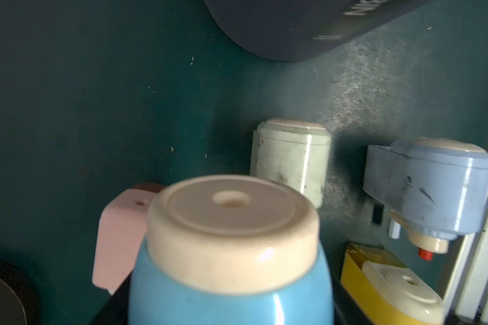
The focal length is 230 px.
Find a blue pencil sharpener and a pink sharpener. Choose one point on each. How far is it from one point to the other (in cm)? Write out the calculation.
Blue pencil sharpener: pixel (230, 290), depth ≈ 5.5 cm
Pink sharpener: pixel (115, 244), depth ≈ 18.3 cm
Offset across the image ≈ 10.1 cm
Depth offset = 18.3 - 5.5 = 12.8 cm
Distance = √(offset across the image² + depth offset²) = √(10.1² + 12.8²) = 16.3 cm
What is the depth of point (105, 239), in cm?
18.4
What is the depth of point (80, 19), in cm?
24.8
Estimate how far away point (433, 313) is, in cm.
17.6
